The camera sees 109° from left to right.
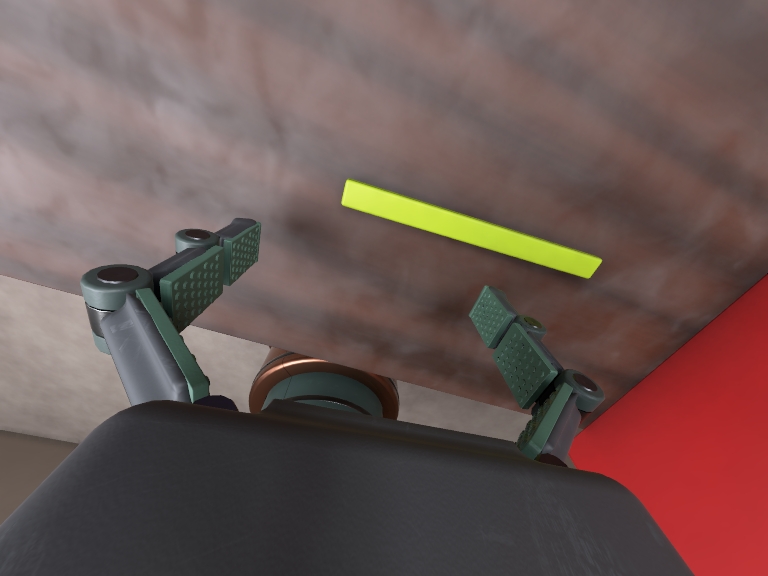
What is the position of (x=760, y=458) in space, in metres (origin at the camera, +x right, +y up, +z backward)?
(0.246, -0.111, -0.179)

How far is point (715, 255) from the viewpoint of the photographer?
0.195m

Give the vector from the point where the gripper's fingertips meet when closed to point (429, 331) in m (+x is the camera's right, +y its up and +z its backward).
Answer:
(0.043, -0.045, -0.055)

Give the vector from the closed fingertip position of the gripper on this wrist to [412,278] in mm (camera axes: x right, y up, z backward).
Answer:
(26, -2, -31)

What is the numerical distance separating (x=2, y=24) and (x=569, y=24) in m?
0.272

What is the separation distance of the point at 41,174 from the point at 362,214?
192 mm

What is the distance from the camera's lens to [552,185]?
0.171m

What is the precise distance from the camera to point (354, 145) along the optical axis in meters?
0.158

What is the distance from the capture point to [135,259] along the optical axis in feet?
0.627

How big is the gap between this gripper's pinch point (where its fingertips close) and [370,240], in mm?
28

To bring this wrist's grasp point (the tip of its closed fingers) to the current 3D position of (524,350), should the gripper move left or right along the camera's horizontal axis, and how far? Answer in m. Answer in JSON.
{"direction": "right", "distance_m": 0.071}

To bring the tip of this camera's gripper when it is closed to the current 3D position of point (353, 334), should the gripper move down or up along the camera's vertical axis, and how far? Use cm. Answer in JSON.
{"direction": "down", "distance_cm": 4.7}

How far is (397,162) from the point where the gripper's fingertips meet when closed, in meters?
0.067

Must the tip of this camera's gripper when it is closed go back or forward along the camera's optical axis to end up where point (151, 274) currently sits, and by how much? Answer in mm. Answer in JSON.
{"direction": "back", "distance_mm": 81}

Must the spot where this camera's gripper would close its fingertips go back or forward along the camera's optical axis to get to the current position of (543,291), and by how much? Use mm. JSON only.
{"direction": "forward", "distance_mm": 38}

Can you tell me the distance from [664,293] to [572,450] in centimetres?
19.0

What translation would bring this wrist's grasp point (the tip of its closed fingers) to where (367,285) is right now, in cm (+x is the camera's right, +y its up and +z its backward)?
(-0.7, -0.7, -3.3)

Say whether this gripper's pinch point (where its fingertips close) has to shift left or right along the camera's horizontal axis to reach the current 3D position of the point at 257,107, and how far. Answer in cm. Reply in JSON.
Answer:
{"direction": "left", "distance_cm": 6.3}

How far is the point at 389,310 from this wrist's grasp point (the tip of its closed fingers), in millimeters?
53

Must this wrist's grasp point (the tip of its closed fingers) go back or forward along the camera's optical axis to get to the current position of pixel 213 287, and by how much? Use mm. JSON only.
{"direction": "back", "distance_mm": 52}
